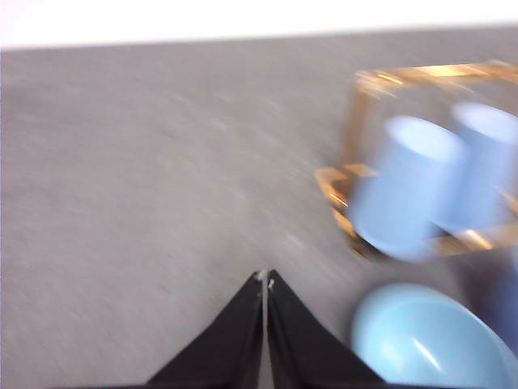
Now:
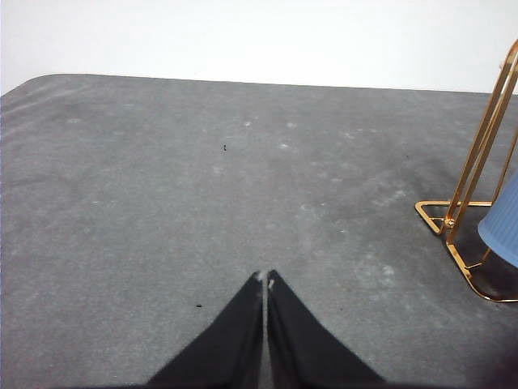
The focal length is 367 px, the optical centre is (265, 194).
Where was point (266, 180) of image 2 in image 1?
[200, 163]
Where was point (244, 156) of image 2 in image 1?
[179, 139]
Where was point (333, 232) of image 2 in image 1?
[253, 210]
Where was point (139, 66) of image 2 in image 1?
[63, 32]
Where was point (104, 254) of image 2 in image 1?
[78, 256]
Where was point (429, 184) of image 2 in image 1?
[332, 149]
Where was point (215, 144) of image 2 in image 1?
[152, 127]
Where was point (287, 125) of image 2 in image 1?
[216, 93]
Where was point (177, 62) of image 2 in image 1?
[101, 24]
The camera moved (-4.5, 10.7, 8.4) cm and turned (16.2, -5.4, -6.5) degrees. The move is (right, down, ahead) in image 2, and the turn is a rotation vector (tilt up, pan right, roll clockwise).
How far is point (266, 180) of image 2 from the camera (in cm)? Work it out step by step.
In image 1: (200, 163)
Lens distortion: small
With the camera's turn undone = (200, 163) rotated by (-16.2, 5.4, 6.5) degrees = (233, 262)
Parallax in y = 262 - 180 = 82 px
Pixels from centre = 262 - 194 = 68 px
Depth = (focal length * move down - pixels from centre * move ahead) / parallax = (367 * 10.7 - 68 * 8.4) / 82 = (3926.9 - 571.2) / 82 = 3355.7 / 82 = 40.9 cm
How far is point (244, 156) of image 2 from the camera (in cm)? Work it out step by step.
In image 1: (179, 139)
Lens distortion: small
With the camera's turn undone = (179, 139) rotated by (-16.2, 5.4, 6.5) degrees = (216, 236)
Parallax in y = 236 - 156 = 80 px
Pixels from centre = 236 - 194 = 42 px
Depth = (focal length * move down - pixels from centre * move ahead) / parallax = (367 * 10.7 - 42 * 8.4) / 80 = (3926.9 - 352.8) / 80 = 3574.1 / 80 = 44.7 cm
